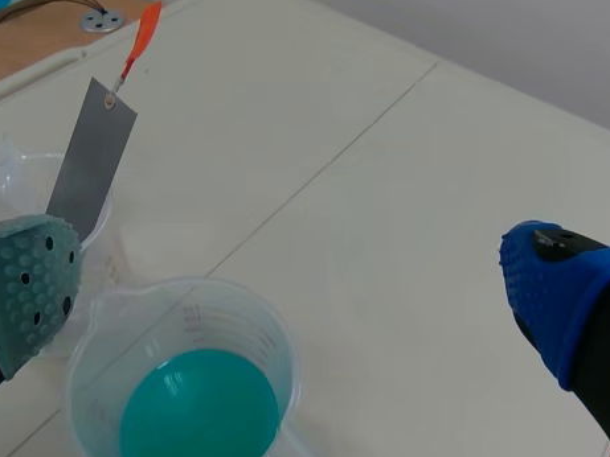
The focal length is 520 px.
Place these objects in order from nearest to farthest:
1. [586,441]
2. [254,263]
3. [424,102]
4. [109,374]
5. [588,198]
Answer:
[109,374] < [586,441] < [254,263] < [588,198] < [424,102]

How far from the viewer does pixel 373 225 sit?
0.393 metres

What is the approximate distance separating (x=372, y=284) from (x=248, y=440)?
0.461 feet

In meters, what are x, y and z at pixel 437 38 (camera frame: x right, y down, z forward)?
(0.171, -0.245, 0.655)

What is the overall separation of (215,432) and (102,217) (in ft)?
0.404

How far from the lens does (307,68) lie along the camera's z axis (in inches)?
19.92

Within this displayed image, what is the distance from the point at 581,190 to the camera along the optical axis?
0.423 m

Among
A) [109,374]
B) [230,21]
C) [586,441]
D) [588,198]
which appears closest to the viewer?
[109,374]

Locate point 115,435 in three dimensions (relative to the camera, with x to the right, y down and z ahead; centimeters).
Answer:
(-9.1, 10.0, 25.4)

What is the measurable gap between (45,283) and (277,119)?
1.229ft

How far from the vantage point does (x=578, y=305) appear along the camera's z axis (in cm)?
8.7

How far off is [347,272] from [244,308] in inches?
5.02

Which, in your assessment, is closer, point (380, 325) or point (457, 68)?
point (380, 325)

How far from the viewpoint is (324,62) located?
1.685 feet

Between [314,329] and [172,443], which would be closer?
[172,443]

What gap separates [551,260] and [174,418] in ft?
0.737

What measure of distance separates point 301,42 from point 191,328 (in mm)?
361

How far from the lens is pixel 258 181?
415 mm

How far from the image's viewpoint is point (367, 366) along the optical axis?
0.324m

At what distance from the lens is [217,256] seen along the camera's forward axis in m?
0.371

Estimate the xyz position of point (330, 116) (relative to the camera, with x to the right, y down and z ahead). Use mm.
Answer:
(23, -101, 466)

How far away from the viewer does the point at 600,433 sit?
0.299 metres
